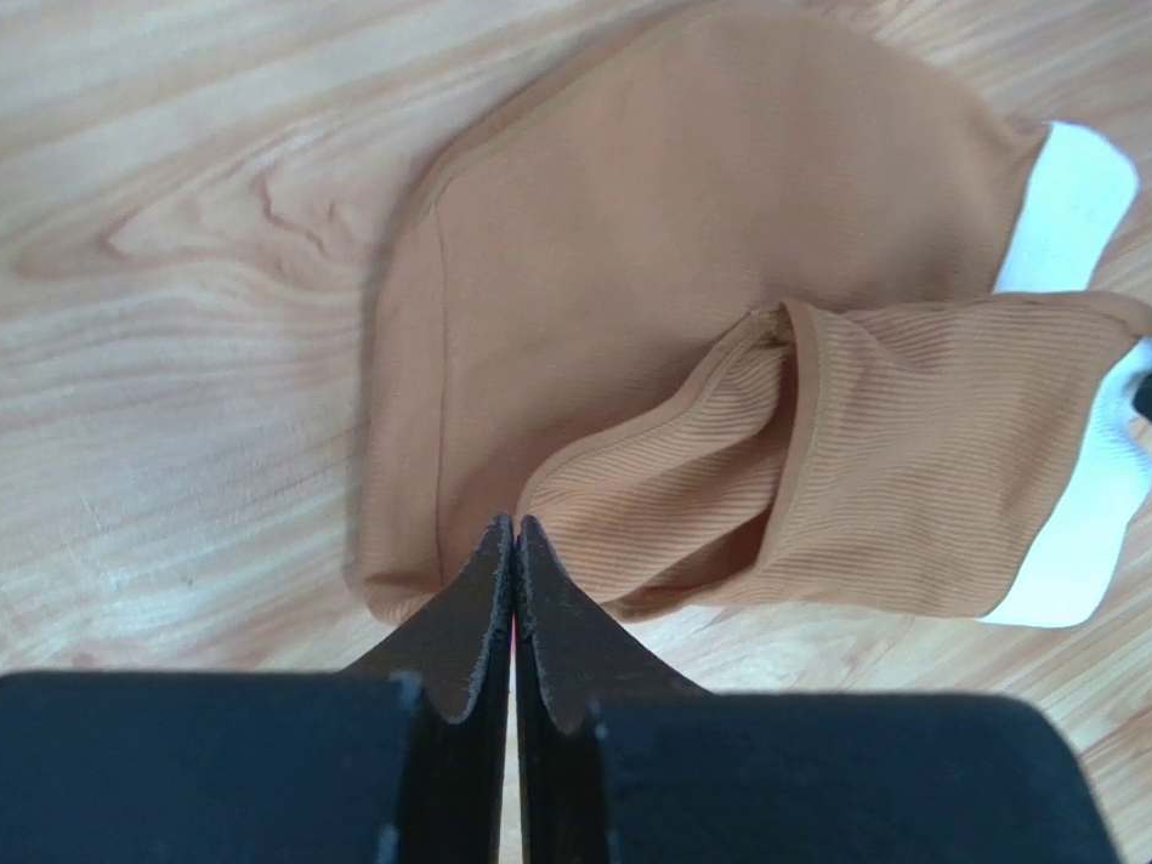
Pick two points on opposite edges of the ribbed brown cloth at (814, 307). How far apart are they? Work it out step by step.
Real size: about 20.2 cm
Endpoints: (377, 310), (1142, 305)
Size in the image = sqrt((1142 - 377)^2 + (310 - 305)^2) = 765 px
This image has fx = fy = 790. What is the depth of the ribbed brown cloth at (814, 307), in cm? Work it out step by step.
Depth = focal length * real size / size in the image = 790 * 20.2 / 765 = 20.9 cm
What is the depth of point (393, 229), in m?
0.213
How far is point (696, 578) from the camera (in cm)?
23.9
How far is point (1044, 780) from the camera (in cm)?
3.1
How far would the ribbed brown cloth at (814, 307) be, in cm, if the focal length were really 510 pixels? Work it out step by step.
Depth = focal length * real size / size in the image = 510 * 20.2 / 765 = 13.5 cm
